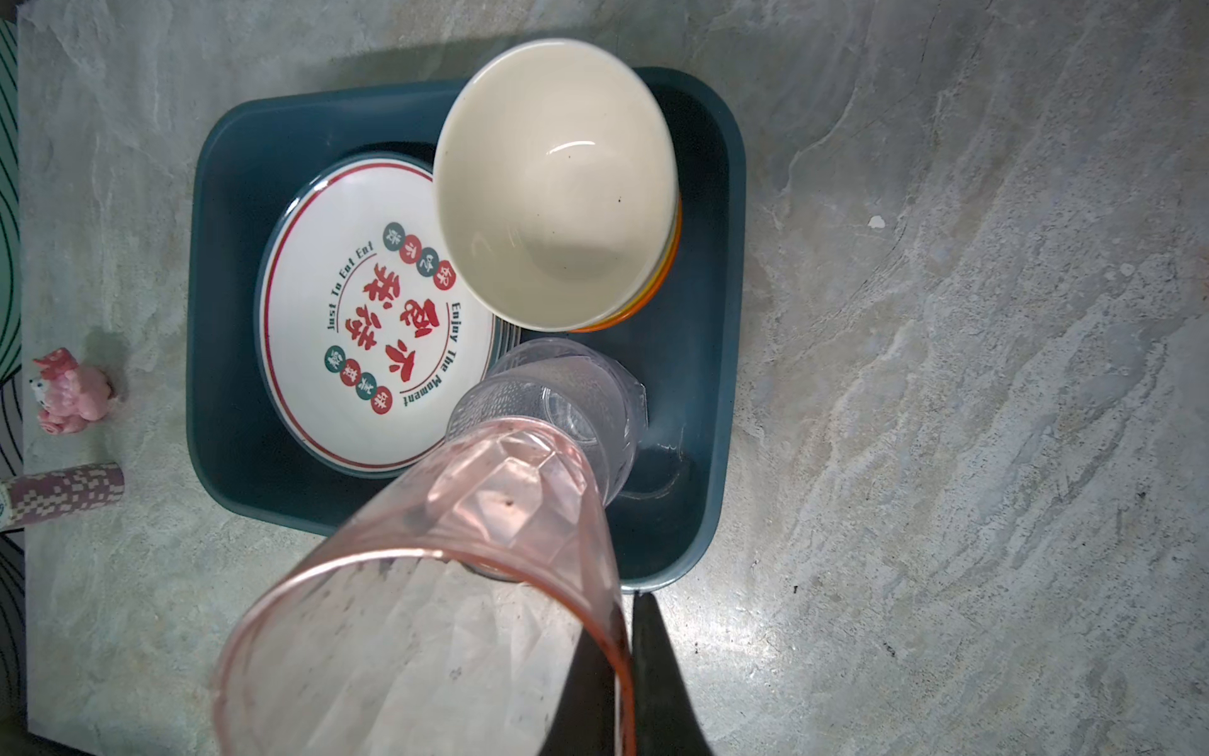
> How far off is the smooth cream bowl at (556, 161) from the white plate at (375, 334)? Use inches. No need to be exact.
7 in
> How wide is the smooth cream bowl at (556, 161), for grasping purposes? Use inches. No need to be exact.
4 in
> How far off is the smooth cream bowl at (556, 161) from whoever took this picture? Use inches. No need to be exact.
9 in
